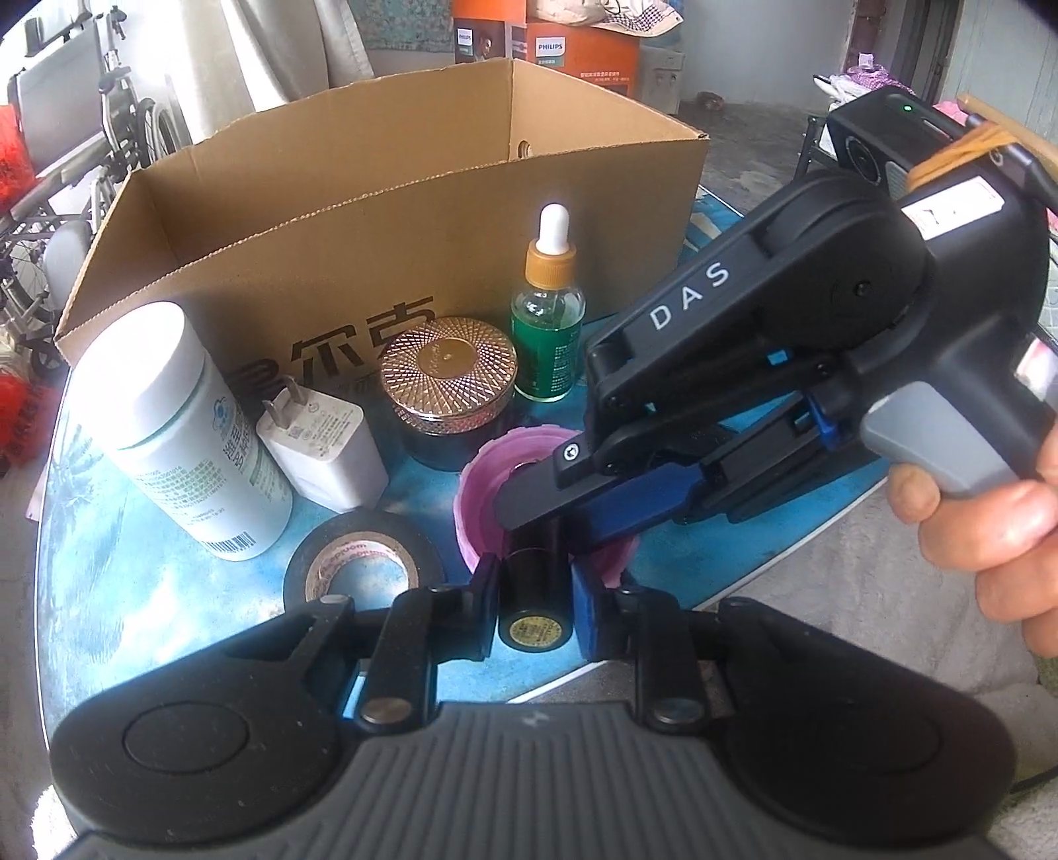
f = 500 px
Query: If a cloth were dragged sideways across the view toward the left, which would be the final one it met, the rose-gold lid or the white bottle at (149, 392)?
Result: The white bottle
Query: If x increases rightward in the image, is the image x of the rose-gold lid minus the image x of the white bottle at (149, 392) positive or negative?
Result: Positive
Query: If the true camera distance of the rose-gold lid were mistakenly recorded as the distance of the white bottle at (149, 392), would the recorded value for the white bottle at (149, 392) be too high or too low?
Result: Too high
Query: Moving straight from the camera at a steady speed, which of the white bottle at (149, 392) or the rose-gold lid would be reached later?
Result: The rose-gold lid
